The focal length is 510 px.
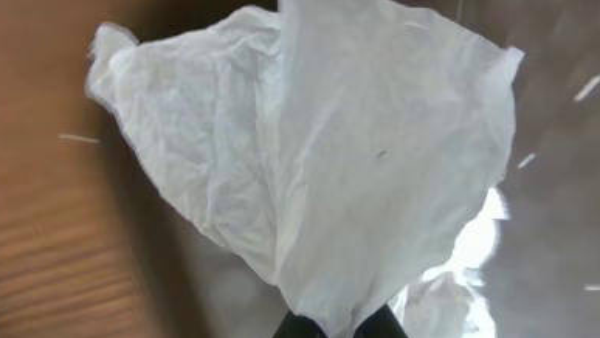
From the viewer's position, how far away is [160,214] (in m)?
0.172

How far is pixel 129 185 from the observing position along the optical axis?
0.171 metres

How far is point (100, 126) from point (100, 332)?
2.79 inches

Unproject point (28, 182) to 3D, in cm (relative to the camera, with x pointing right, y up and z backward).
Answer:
(-9.1, -0.4, -17.6)

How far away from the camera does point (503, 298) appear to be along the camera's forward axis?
0.554 feet

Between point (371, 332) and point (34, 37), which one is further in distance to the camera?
point (34, 37)

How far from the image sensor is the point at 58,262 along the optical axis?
7.03 inches

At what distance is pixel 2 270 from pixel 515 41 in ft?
0.620

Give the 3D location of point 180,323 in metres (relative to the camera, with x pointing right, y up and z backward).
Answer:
(-0.040, -0.052, -0.177)

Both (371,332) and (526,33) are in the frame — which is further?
(526,33)

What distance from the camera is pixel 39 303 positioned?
181mm

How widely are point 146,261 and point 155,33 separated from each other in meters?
0.076

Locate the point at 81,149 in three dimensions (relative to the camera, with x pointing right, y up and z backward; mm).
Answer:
(-73, 7, -173)

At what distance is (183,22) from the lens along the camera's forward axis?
166mm

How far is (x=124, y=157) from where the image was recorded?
170 millimetres

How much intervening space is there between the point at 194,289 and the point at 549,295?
119 mm

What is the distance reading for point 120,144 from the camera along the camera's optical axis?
170mm

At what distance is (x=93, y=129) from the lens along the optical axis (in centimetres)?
17.2

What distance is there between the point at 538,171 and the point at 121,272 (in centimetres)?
14.5

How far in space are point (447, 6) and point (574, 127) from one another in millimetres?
58
